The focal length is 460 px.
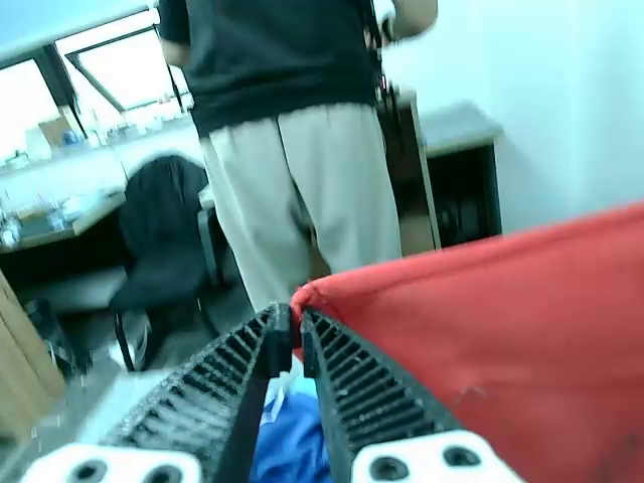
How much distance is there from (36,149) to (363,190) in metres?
2.204

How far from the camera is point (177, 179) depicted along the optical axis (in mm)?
1904

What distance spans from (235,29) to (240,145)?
7.19 inches

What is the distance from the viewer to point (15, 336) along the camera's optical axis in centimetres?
164.0

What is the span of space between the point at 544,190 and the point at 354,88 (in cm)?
94.9

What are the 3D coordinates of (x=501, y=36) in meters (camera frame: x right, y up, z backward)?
(0.556, 0.580, -1.339)

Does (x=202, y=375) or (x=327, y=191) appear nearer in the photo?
(x=202, y=375)

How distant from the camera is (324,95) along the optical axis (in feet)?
2.497

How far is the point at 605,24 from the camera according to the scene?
3.592ft

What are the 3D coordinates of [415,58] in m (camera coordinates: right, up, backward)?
(0.360, 0.610, -1.583)

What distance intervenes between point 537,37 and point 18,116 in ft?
8.866

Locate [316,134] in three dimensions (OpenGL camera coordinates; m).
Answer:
(0.010, 0.173, -0.779)

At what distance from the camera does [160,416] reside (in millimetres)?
85

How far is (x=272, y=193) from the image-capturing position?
0.832 meters

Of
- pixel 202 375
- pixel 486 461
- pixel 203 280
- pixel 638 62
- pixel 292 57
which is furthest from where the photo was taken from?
pixel 203 280

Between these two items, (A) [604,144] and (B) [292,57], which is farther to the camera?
(A) [604,144]

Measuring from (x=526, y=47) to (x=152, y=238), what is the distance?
1.573 meters

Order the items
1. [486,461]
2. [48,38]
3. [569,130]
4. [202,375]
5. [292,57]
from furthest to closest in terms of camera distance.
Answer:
1. [48,38]
2. [569,130]
3. [292,57]
4. [202,375]
5. [486,461]

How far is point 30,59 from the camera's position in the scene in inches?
98.81

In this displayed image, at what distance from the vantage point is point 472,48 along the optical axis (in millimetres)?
1427

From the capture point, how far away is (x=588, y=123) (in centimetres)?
125.1

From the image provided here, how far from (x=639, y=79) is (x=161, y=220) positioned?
170.3 centimetres

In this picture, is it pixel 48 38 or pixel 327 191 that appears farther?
pixel 48 38
